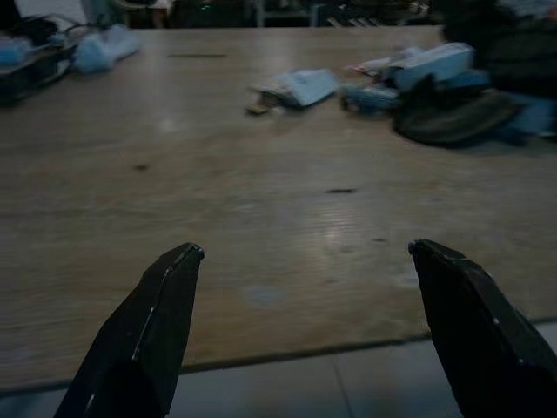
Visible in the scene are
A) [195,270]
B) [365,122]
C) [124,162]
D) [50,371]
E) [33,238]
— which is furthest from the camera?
[365,122]

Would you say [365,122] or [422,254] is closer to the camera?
[422,254]

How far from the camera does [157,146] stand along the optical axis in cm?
35.5

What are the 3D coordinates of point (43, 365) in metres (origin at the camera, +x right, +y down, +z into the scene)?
(-0.125, 0.082, 0.185)

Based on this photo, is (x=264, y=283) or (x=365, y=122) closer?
(x=264, y=283)

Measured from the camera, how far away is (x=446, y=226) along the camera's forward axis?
0.27 metres

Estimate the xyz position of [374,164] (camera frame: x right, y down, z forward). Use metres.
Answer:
(0.085, -0.041, 0.336)

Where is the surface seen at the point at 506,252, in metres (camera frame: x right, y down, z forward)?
(0.159, 0.031, 0.254)

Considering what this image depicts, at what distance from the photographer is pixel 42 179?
308mm

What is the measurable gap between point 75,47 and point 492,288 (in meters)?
0.63

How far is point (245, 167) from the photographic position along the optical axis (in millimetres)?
328

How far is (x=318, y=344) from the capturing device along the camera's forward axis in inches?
7.72

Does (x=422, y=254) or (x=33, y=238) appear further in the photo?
(x=33, y=238)

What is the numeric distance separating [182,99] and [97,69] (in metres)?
0.17

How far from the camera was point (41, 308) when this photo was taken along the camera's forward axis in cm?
21.0

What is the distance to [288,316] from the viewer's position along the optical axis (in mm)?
209

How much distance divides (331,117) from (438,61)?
159 millimetres

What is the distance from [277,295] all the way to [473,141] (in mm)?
281

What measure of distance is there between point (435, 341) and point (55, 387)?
0.19 meters

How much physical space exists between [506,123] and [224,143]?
0.29 meters

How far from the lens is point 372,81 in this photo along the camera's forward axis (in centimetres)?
50.2

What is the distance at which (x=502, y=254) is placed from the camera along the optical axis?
0.25 m

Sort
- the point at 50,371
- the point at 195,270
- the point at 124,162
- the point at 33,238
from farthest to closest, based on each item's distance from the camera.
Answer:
the point at 124,162, the point at 33,238, the point at 50,371, the point at 195,270
